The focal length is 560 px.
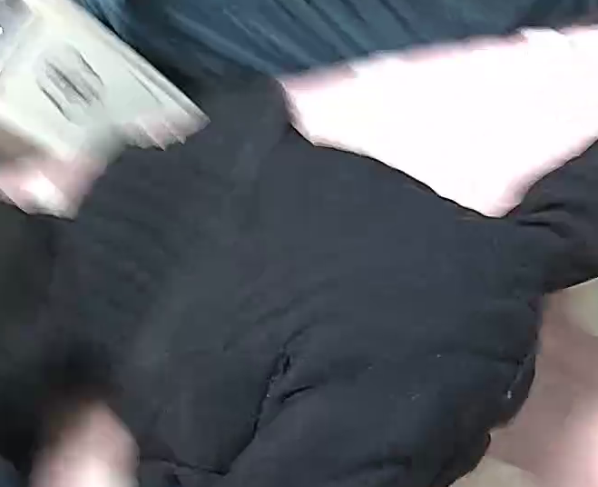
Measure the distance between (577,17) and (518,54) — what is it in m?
0.466

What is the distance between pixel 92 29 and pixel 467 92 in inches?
45.41

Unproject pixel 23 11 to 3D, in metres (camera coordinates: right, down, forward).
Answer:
(-0.645, -0.605, 1.179)

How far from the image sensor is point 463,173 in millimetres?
491

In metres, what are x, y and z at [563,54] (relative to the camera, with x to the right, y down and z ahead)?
(0.260, -0.193, 0.485)

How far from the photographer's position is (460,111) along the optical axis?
0.520 metres

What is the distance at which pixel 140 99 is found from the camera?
4.869ft

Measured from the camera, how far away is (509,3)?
34.39 inches

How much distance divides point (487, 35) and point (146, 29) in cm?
100.8

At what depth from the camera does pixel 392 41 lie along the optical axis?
114.8cm

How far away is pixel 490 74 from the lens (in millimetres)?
521

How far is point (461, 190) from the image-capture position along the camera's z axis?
1.589 ft

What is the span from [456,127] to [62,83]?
1.108 m

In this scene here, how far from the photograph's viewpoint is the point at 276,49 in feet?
4.611

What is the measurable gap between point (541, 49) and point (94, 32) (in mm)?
1199

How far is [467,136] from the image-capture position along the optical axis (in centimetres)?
50.5

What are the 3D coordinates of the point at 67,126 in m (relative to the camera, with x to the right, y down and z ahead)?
(-0.570, -0.314, 1.314)
